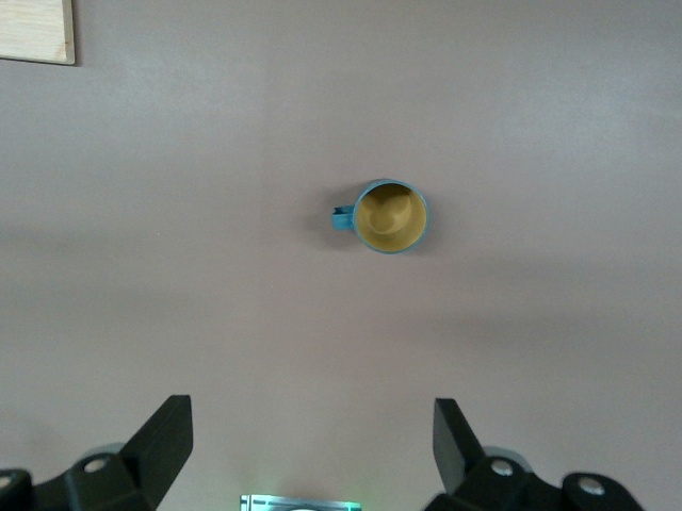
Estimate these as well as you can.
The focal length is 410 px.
What is the distance between the camera and the surface at <143, 47> (centimeters)?
50.1 centimeters.
Work out how far the surface at <112, 267> is from the camera's viewpoint. (in centimeters)
57.1 centimeters.
Taking depth into account, what's the distance between the surface at <35, 459> and the surface at <646, 300> (centimeters)?
95.5 centimeters.
Of the two, the surface at <35, 459> and the surface at <329, 53>, which is closest to the camera?
The surface at <329, 53>.
Work out how far the surface at <329, 53> is from the surface at <92, 197>. (in centimeters)
36.4 centimeters.
Work out how far the surface at <646, 300> is from the camera's viewpoint. (in centimeters)
57.5 centimeters.
